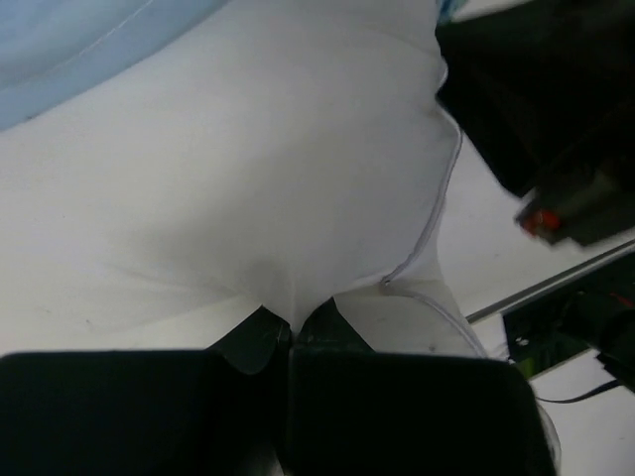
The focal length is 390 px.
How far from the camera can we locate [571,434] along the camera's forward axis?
56.7cm

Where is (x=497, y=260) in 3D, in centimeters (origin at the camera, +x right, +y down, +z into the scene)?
(20.4, 2.1, 43.9)

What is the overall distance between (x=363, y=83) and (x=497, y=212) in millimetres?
214

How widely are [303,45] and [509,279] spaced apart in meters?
0.341

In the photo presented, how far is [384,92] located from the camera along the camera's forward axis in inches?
12.36

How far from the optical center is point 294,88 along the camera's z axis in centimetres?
30.6

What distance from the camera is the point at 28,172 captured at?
304 millimetres

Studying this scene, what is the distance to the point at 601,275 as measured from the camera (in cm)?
47.3

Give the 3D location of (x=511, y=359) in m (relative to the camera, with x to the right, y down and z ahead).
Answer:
(0.242, 0.147, 0.482)

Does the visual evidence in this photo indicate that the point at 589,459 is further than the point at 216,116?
Yes

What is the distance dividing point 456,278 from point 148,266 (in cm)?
32.0

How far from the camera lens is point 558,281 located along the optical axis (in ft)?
1.533

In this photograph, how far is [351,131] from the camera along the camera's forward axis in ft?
1.051

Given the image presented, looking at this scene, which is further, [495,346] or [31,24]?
[495,346]

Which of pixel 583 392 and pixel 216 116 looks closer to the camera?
pixel 216 116

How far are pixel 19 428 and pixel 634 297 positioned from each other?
0.622m

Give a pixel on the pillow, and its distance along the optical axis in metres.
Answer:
[248, 178], 0.331 metres

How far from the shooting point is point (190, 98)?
0.306 meters
